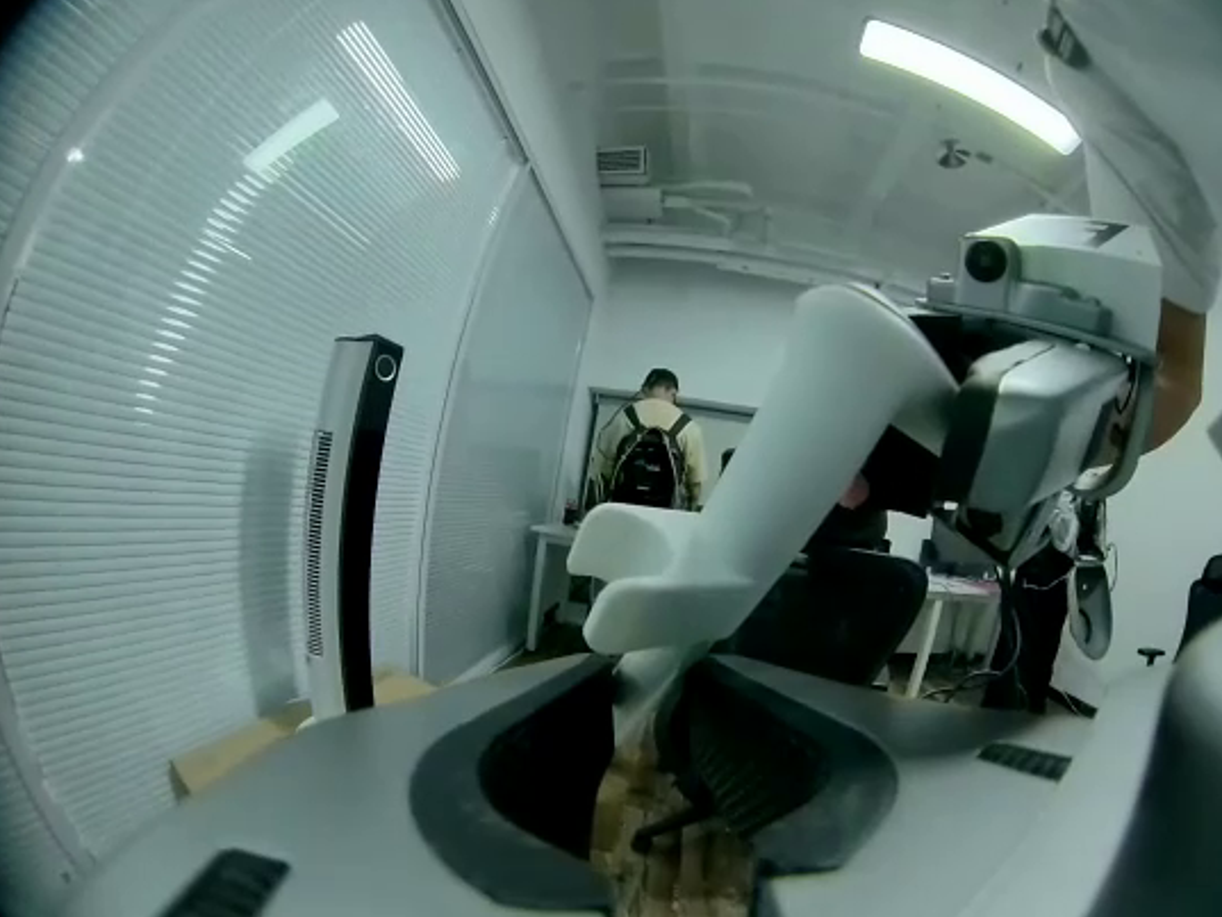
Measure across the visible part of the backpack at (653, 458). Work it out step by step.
Actual size ≈ 29.5 cm
Opposite edges: (617, 452), (682, 464)
Size in the image = √((682 - 617)² + (464 - 452)²) = 66 px
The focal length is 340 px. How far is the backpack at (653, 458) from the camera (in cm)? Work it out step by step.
Depth = focal length · actual size / size in the image = 340 · 29.5 / 66 = 152.0 cm
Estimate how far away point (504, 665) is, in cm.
165.1
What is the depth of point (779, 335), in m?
2.447
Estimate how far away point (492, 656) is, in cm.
160.5
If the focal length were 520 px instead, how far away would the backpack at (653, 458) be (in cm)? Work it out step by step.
Depth = focal length · actual size / size in the image = 520 · 29.5 / 66 = 232.4 cm
